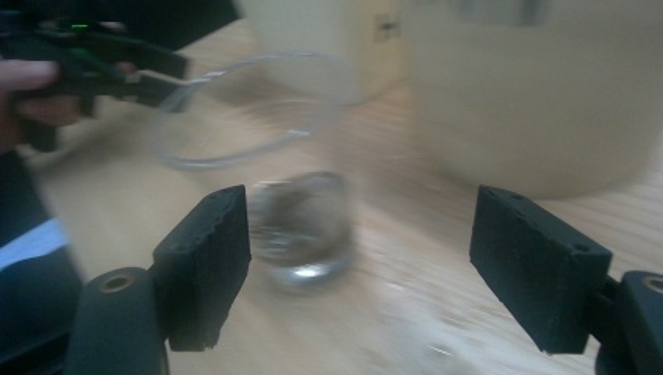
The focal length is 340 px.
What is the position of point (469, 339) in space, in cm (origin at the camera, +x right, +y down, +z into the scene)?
(5.4, 6.0, 13.2)

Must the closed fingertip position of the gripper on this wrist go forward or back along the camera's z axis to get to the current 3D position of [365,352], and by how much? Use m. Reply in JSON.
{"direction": "forward", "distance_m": 0.025}

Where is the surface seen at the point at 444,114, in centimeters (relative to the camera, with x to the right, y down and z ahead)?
(5.8, -3.7, 17.2)

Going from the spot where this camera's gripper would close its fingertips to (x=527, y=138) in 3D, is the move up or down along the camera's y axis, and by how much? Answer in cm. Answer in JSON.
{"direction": "up", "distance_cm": 2.8}

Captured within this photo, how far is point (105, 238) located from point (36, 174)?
0.523 ft

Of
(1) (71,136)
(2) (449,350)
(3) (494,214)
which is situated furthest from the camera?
(1) (71,136)

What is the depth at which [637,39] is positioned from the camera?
0.363 ft

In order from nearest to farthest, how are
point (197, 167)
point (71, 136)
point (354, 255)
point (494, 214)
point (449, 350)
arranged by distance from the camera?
1. point (494, 214)
2. point (449, 350)
3. point (354, 255)
4. point (197, 167)
5. point (71, 136)

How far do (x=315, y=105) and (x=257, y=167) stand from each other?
83 mm

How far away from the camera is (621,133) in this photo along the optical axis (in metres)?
0.14

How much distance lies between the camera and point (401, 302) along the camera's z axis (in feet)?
0.49

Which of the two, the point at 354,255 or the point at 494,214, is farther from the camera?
the point at 354,255

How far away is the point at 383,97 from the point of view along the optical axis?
27.6 cm

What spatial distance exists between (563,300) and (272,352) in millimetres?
117

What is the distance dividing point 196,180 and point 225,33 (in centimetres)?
34.4

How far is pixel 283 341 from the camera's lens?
0.487 ft

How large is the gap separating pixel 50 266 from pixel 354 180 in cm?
20.3

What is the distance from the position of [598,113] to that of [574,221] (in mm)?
53

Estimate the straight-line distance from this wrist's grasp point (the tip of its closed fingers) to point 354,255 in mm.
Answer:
67

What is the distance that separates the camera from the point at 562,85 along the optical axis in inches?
5.01

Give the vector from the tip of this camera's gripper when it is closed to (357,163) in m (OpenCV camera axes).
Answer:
(0.009, -0.022, 0.112)

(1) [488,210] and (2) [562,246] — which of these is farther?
(1) [488,210]

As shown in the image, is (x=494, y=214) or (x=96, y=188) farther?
(x=96, y=188)

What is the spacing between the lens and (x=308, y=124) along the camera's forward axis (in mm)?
273

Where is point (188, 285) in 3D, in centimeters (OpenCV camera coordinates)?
(-2.8, 1.9, 6.5)

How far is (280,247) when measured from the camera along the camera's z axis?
0.537 ft

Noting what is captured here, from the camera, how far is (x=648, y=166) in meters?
0.17
